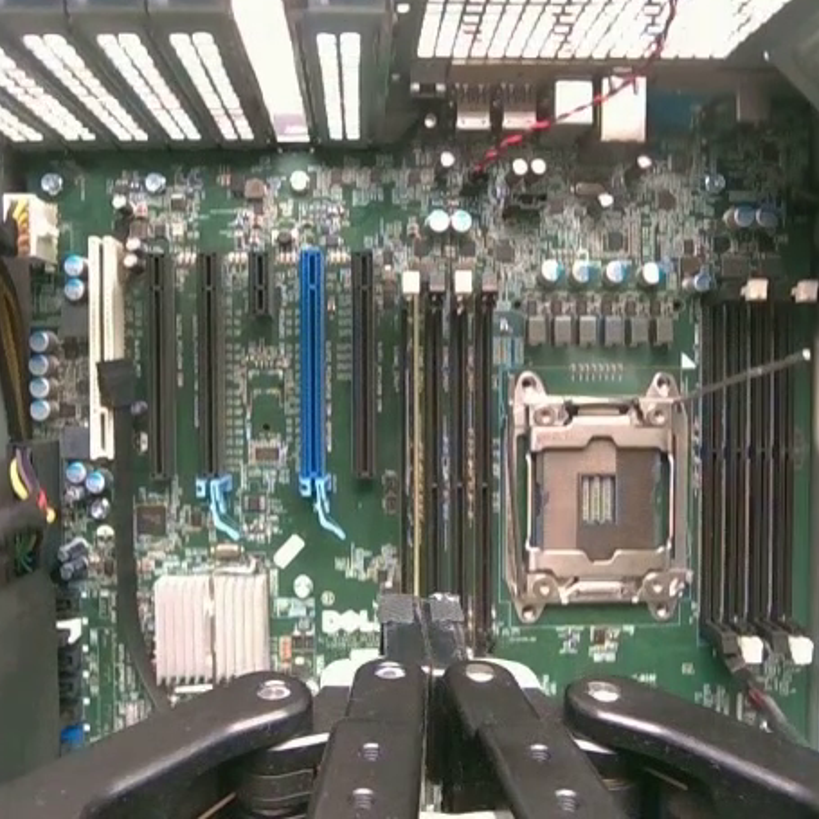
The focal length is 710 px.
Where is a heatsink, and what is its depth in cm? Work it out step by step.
Position in the image: (209, 625)
Edge pixels: (154, 629), (268, 622)
Span in pixels = √((268 − 154)² + (629 − 622)²) = 114 px
Physical span ≈ 4.6 cm
Depth = focal length × physical span / span in pixels = 710 × 4.6 / 114 = 28.6 cm
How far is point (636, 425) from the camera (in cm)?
29.3
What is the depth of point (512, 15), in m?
0.23
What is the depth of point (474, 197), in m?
0.29
